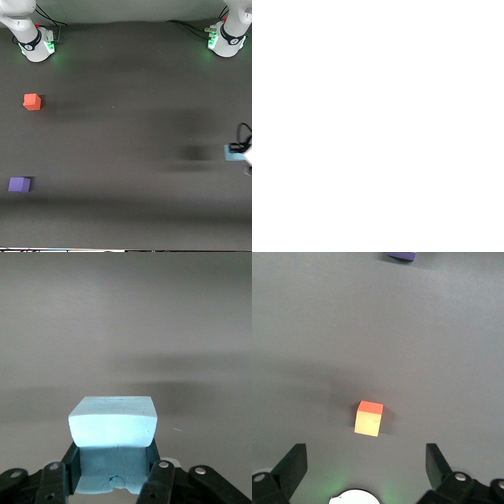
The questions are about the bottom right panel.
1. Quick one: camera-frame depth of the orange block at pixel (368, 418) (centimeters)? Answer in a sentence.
That's 49.3 centimetres.
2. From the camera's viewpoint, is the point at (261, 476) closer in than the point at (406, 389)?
Yep
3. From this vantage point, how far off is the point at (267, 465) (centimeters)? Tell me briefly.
Maybe 63.4 centimetres.
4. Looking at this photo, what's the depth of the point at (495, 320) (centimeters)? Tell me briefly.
Around 46.2 centimetres.
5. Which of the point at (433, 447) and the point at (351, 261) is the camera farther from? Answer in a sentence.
The more distant is the point at (351, 261).
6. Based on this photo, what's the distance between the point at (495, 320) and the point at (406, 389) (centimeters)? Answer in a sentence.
I get 25.9 centimetres.
